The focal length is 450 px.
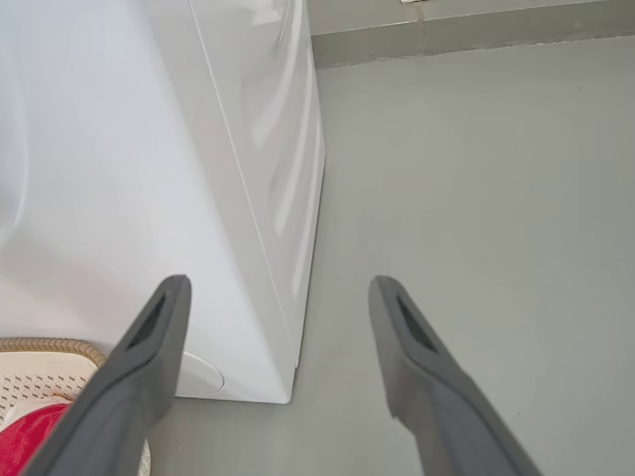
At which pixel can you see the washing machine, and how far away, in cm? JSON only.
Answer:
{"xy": [91, 116], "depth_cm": 21.4}

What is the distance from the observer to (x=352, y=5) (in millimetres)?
1040

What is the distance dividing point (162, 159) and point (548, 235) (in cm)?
51.3

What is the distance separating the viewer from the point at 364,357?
496 millimetres

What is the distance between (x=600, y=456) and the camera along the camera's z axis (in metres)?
0.406

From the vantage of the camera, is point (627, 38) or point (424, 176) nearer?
point (424, 176)

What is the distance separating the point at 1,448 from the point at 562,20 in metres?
1.087

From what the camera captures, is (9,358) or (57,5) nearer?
(57,5)

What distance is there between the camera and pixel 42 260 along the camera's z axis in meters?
0.299

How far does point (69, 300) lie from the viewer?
0.334 m

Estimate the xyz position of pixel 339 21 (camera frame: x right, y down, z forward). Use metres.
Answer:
(0.042, -0.463, 0.988)

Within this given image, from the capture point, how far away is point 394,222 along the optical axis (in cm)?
63.7

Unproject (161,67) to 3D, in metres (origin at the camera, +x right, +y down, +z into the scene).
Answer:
(-0.071, -0.077, 0.199)

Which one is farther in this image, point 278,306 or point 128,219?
point 278,306

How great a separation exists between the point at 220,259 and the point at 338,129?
576 millimetres

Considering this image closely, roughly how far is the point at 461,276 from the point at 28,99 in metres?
0.484

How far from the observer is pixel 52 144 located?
0.743ft

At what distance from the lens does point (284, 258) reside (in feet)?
1.415
